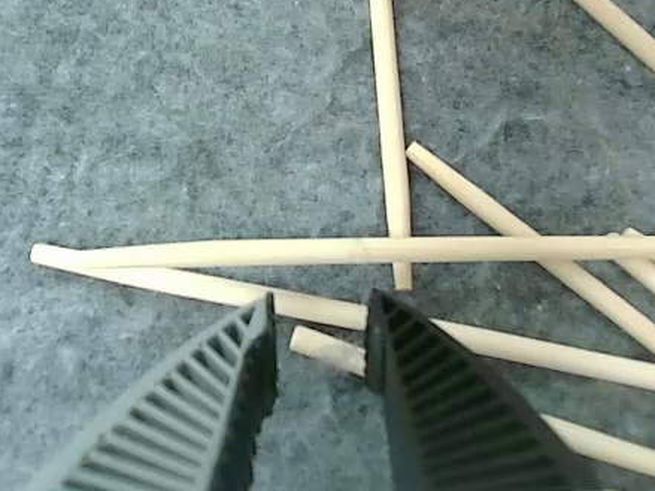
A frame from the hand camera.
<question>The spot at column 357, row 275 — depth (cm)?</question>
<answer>15.7 centimetres</answer>
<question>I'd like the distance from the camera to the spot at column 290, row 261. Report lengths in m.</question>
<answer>0.153 metres</answer>
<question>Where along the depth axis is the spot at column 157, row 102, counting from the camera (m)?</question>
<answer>0.162 metres</answer>
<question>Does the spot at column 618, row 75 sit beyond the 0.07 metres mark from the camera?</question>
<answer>yep</answer>
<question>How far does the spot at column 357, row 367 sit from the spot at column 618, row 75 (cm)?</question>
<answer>10.2 centimetres</answer>
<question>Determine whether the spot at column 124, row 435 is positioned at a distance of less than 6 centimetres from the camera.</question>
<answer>nope</answer>
